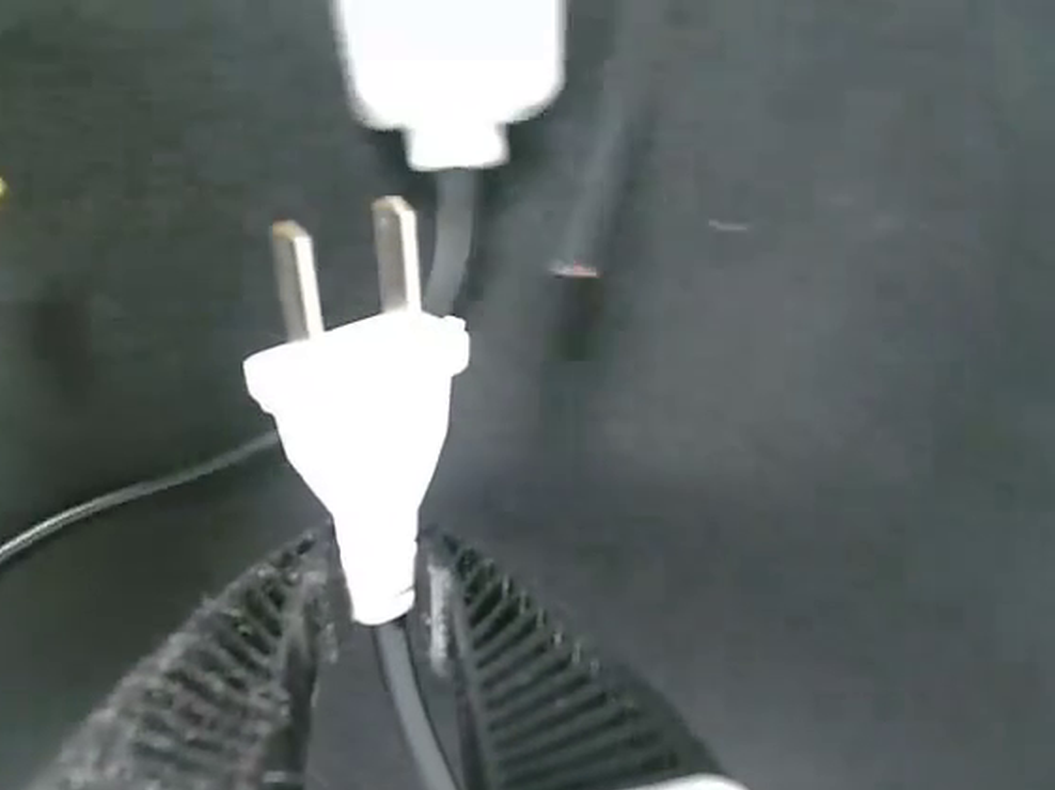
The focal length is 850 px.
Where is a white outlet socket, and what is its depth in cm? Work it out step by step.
Position in the image: (450, 66)
Opposite edges: (346, 86), (561, 86)
Apparent size = 561 - 346 = 215 px
Real size ≈ 3.3 cm
Distance from the camera = focal length · real size / apparent size = 850 · 3.3 / 215 = 13.0 cm
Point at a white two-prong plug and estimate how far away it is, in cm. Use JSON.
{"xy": [360, 424], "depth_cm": 11.4}
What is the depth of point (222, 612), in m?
0.104
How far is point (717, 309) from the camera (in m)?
0.157
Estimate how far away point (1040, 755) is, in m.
0.174
